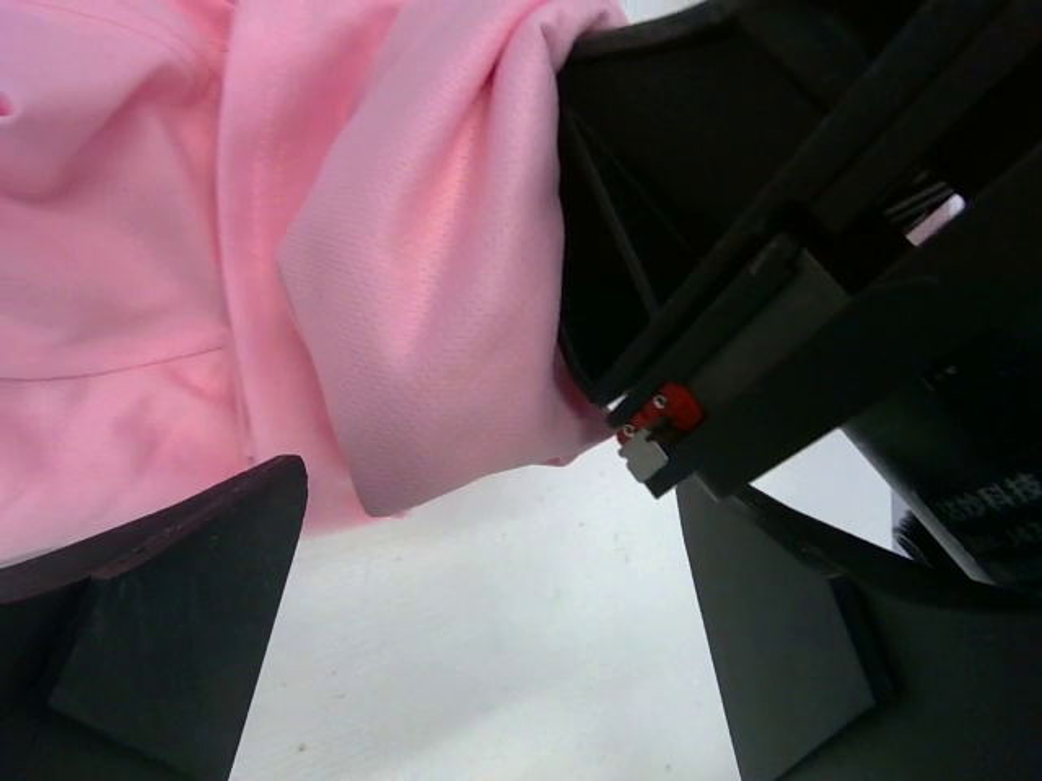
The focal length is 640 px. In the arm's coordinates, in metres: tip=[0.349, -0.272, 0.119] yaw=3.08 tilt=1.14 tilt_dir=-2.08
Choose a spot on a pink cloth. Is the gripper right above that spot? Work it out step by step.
Pink cloth: at (363, 170)
Going straight down, the gripper lands at: (491, 472)
Gap right in the picture ~ -0.047 m
Gap up in the picture ~ 0.052 m
Picture right, in the arm's axes = (cos(yaw), sin(yaw)) = (cos(3.08), sin(3.08)) = (-0.998, 0.062)
Picture up, in the arm's axes = (-sin(yaw), cos(yaw)) = (-0.062, -0.998)
Move = gap right * picture right + gap up * picture up = -0.047 * (-0.998, 0.062) + 0.052 * (-0.062, -0.998) = (0.044, -0.055) m
Target = tip + move = (0.349, -0.272) + (0.044, -0.055) = (0.393, -0.327) m
Length of the move = sqrt(0.044**2 + (-0.055)**2) = 0.070 m
Lined up (within 0.02 m)? 0.070 >= 0.02, so no
